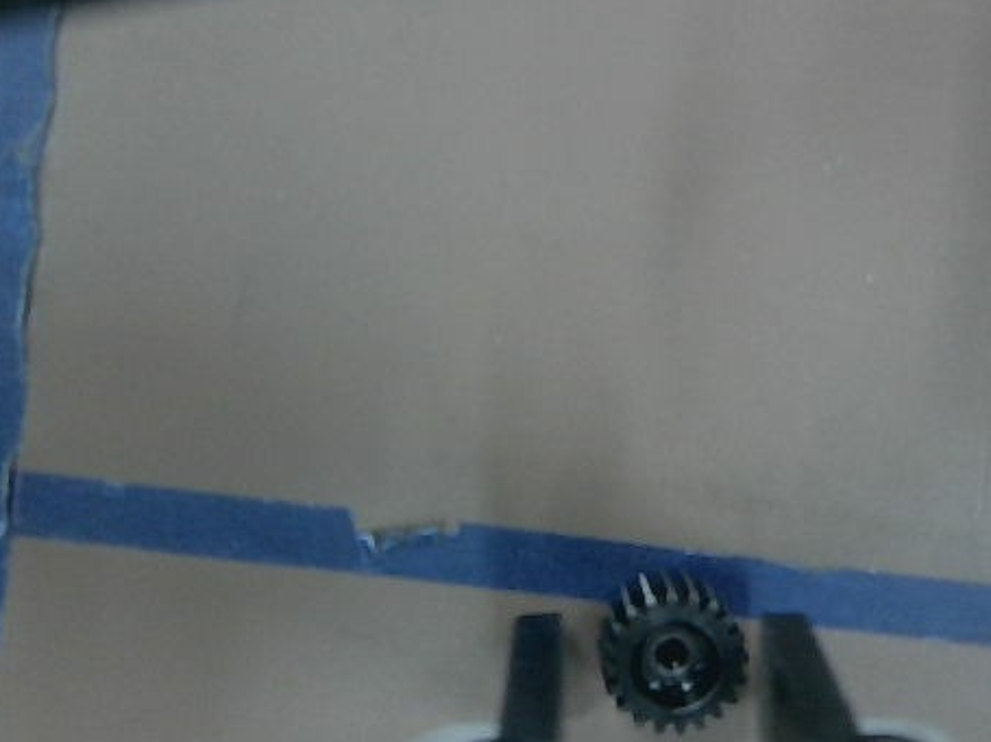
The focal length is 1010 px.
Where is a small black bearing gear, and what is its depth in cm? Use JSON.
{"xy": [671, 645], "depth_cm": 15.4}
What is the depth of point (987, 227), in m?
0.16
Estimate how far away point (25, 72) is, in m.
0.15
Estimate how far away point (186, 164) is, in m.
0.15
